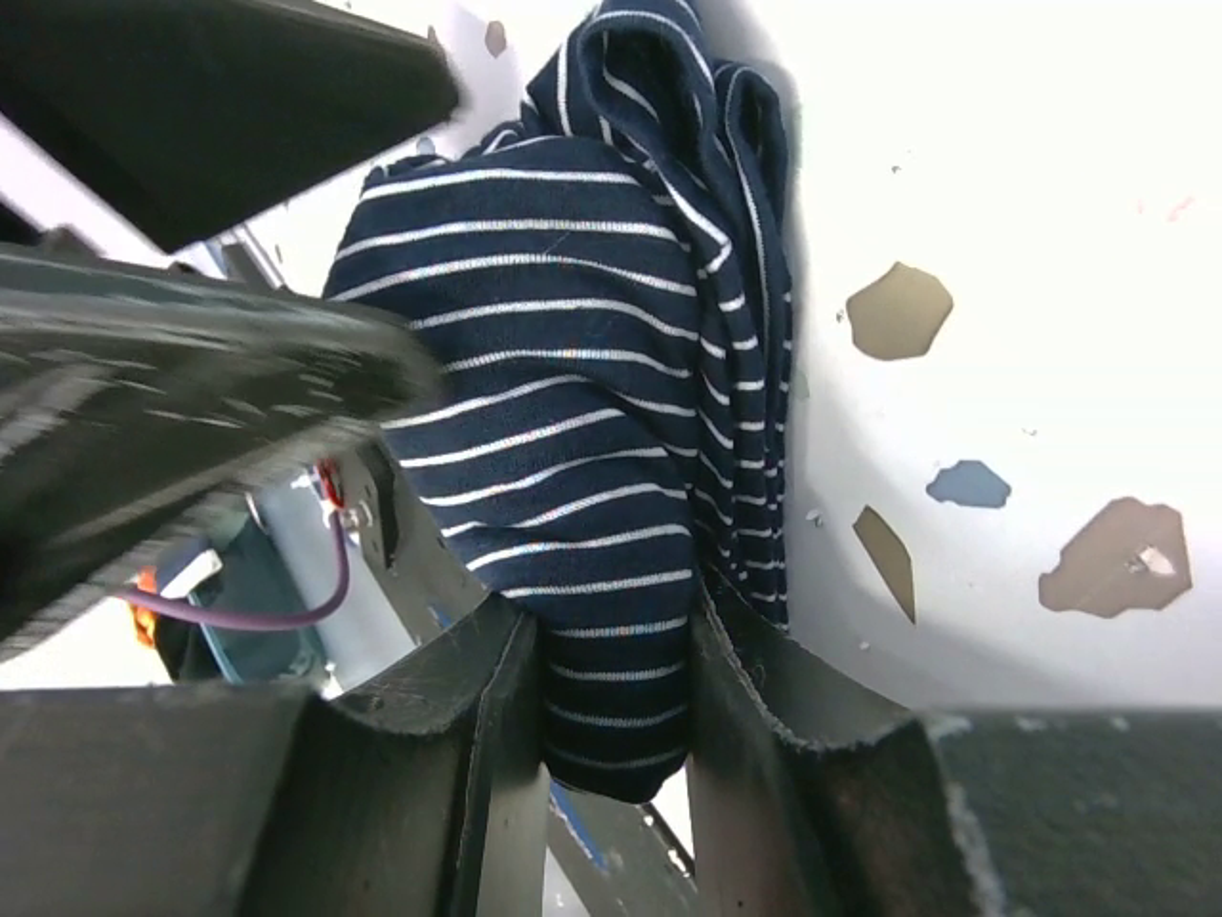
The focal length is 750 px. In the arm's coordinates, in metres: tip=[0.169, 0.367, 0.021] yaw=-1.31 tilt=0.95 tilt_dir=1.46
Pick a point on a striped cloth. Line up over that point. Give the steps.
Striped cloth: at (587, 268)
Where the gripper would land: (676, 532)
Error right in the picture ≈ 0.011 m, ignoring height (the point only appears left of the landing spot because of the viewpoint)
Error up in the picture ≈ 0.065 m
Picture right, in the arm's axes = (cos(yaw), sin(yaw)) = (cos(-1.31), sin(-1.31)) = (0.258, -0.966)
Picture up, in the arm's axes = (-sin(yaw), cos(yaw)) = (0.966, 0.258)
Move = error right · picture right + error up · picture up = 0.011 · (0.258, -0.966) + 0.065 · (0.966, 0.258) = (0.066, 0.006) m
Target = tip + move = (0.169, 0.367) + (0.066, 0.006) = (0.235, 0.373) m
Length of the move = √(0.066² + 0.006²) = 0.066 m
Lined up to begin with (within 0.02 m)? 0.066 ≥ 0.02, so no
